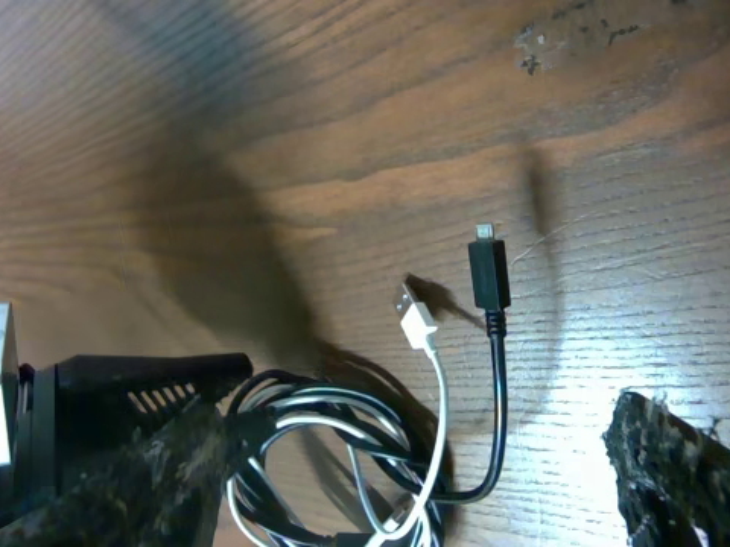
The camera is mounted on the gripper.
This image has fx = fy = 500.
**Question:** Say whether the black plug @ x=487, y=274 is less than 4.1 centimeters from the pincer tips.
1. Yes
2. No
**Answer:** 2. No

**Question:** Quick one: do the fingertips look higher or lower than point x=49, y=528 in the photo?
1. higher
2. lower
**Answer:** 1. higher

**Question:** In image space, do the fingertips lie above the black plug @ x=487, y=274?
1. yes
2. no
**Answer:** 2. no

